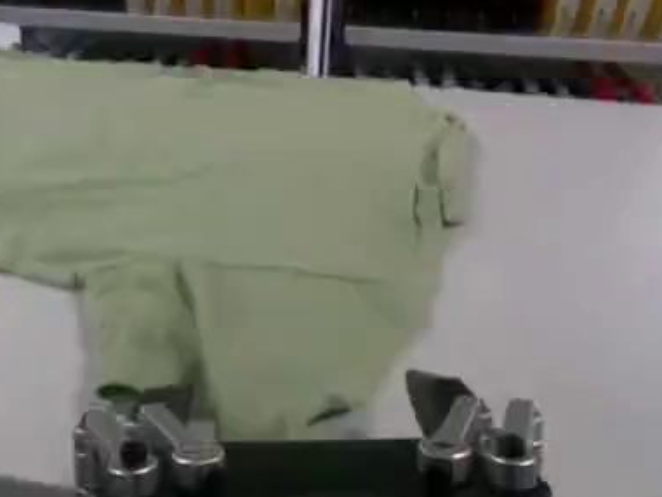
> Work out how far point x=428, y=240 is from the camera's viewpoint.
approximately 15.1 inches
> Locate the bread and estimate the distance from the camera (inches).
I don't see the bread anywhere in the frame.
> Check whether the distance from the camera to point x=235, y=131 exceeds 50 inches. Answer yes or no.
no
